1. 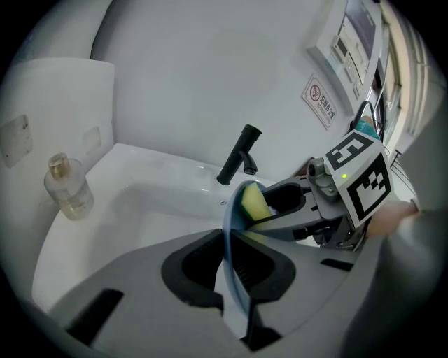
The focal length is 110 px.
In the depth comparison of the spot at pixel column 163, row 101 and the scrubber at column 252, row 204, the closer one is the scrubber at column 252, row 204.
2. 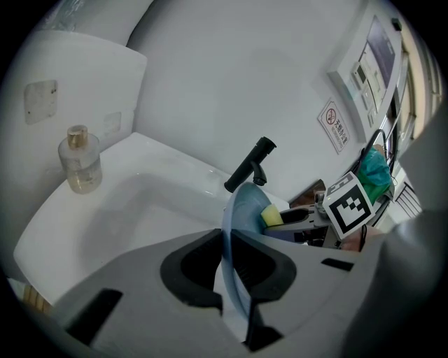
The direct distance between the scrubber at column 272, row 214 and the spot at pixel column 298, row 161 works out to thirty-two centimetres.
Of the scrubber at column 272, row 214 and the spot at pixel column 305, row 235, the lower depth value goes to the spot at pixel column 305, row 235.
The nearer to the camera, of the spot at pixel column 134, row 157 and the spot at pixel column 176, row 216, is the spot at pixel column 134, row 157.
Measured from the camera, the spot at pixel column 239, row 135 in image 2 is thirty-three centimetres away.
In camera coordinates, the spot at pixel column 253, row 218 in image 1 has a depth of fourteen centimetres.
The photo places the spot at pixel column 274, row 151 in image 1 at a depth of forty centimetres.
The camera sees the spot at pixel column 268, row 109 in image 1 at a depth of thirty centimetres.
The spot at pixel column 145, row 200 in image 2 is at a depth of twenty-four centimetres.
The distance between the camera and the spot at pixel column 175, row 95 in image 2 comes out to twenty-five centimetres.
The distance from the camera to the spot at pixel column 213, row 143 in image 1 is thirty-four centimetres.
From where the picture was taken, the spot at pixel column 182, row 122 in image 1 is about twenty-eight centimetres away.
